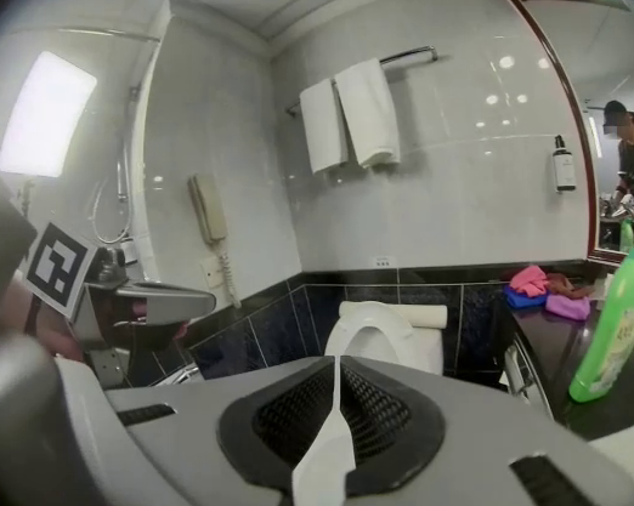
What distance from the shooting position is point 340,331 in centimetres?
53.8

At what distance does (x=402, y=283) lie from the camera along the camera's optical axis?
0.618 metres

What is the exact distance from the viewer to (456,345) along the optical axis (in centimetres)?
53.4

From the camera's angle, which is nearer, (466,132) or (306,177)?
(466,132)

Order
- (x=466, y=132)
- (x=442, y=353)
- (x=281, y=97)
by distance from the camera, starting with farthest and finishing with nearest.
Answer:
(x=281, y=97), (x=442, y=353), (x=466, y=132)

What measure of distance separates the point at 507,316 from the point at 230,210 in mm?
1027

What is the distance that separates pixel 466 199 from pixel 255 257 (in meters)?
0.747

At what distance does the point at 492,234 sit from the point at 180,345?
97.9cm

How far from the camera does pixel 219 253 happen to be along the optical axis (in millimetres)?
553

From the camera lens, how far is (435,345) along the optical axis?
1.519 ft

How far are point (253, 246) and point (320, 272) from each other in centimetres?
31.2

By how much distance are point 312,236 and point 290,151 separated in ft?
1.306

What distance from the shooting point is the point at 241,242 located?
0.631 meters

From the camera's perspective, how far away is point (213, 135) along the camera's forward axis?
1.780 ft

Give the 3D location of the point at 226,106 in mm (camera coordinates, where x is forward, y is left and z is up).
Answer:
(572, 360, 561)

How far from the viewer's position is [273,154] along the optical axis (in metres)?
0.774

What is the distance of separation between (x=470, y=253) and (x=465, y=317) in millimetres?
238

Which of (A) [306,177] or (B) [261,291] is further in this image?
(A) [306,177]

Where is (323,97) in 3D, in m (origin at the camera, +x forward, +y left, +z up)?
(0.543, -0.010, 0.553)

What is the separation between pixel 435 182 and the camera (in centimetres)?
48.6

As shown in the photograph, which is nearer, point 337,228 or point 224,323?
point 224,323

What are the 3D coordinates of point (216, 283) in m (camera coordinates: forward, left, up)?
(0.536, 0.312, -0.091)

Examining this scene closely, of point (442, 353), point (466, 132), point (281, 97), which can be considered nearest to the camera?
point (466, 132)
